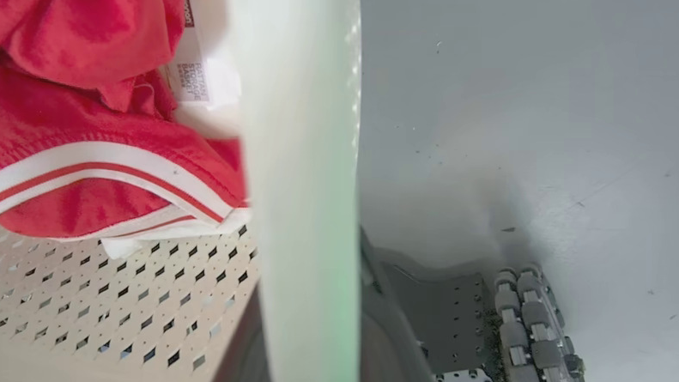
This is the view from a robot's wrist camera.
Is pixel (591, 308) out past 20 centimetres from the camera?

Yes

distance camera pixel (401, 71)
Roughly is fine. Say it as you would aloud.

Forty-three centimetres

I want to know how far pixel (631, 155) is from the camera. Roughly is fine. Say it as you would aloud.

Forty centimetres

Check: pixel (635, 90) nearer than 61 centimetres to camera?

Yes

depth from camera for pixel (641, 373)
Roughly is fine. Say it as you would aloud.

Forty-nine centimetres

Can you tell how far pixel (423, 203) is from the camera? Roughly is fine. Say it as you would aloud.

Forty-eight centimetres

